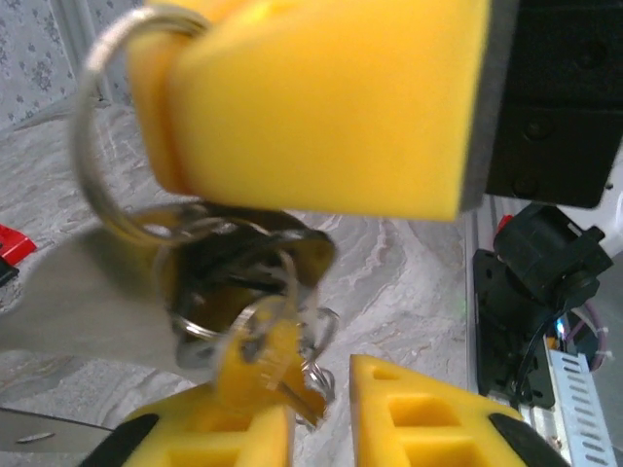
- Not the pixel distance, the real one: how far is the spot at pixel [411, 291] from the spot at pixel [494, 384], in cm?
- 13cm
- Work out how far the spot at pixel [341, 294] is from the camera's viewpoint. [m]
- 0.43m
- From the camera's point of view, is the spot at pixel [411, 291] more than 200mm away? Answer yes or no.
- yes
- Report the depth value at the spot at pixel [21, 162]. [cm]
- 54cm
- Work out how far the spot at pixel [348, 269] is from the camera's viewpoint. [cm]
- 46cm
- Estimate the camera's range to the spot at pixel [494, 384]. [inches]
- 14in
